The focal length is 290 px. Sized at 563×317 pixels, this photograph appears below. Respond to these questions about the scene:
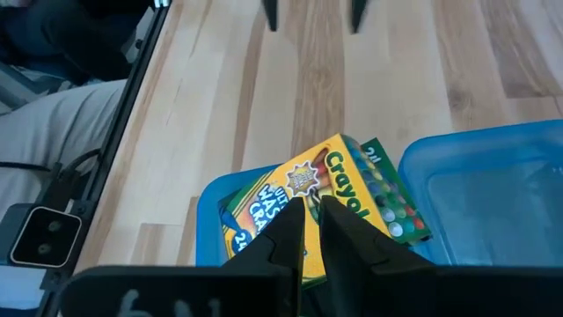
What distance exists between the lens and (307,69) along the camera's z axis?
0.950ft

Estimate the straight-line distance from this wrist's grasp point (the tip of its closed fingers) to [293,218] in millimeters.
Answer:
28

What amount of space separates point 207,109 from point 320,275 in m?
0.206

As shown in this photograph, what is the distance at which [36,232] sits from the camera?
0.222 meters

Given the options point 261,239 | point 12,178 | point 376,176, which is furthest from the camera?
point 12,178

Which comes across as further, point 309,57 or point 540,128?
point 309,57

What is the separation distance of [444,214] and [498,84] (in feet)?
0.412

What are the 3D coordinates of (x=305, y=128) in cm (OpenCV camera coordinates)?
(1.8, -2.8, 26.1)

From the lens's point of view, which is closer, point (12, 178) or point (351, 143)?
point (351, 143)

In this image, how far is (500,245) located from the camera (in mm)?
191

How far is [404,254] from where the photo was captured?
6.2 cm

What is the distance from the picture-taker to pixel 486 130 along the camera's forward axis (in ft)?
0.679

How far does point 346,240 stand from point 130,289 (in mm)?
55

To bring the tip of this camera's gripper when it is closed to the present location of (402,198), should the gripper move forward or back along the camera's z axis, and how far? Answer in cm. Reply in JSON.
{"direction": "forward", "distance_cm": 5.3}

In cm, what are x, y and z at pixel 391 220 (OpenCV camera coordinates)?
(5.6, 3.2, 14.9)

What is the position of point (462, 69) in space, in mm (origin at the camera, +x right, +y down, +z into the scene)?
(158, -80, 252)

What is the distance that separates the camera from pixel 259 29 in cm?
32.8

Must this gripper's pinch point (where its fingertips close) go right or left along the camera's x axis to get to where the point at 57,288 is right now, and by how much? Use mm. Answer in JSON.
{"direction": "left", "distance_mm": 37}

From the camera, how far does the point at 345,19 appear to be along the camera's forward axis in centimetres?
30.7

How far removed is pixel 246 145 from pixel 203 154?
0.043 m

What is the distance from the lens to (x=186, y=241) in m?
0.239

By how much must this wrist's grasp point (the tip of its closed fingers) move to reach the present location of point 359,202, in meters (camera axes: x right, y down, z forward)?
(0.030, 0.005, 0.045)

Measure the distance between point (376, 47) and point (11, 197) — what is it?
69.6cm

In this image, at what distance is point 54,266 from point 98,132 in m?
0.470

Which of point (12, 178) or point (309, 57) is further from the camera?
point (12, 178)

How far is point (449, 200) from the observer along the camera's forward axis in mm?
210

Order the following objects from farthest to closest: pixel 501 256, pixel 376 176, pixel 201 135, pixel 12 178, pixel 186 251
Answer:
pixel 12 178, pixel 201 135, pixel 186 251, pixel 501 256, pixel 376 176
